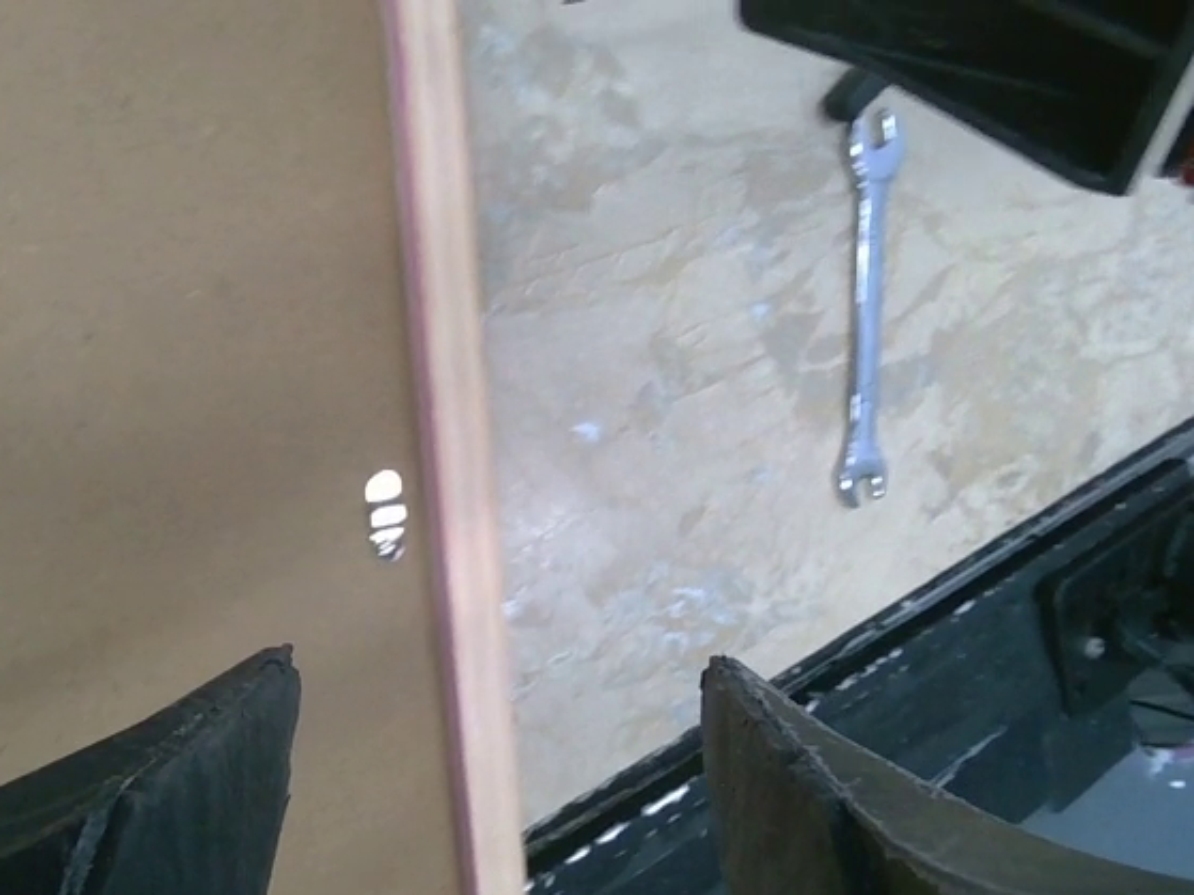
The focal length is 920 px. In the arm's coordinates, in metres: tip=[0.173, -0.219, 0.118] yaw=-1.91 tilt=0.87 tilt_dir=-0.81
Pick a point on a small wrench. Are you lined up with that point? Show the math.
Small wrench: at (872, 154)
Spot straight below the gripper: (337, 584)
Error right in the picture ≈ 0.188 m
Error up in the picture ≈ 0.135 m
Picture right, in the arm's axes = (cos(yaw), sin(yaw)) = (cos(-1.91), sin(-1.91)) = (-0.333, -0.943)
Picture up, in the arm's axes = (-sin(yaw), cos(yaw)) = (0.943, -0.333)
Move = error right * picture right + error up * picture up = 0.188 * (-0.333, -0.943) + 0.135 * (0.943, -0.333) = (0.065, -0.222) m
New position = tip + move = (0.173, -0.219) + (0.065, -0.222) = (0.238, -0.441) m
Distance to move = sqrt(0.065^2 + (-0.222)^2) = 0.231 m
Lined up (within 0.02 m)? 0.231 >= 0.02, so no
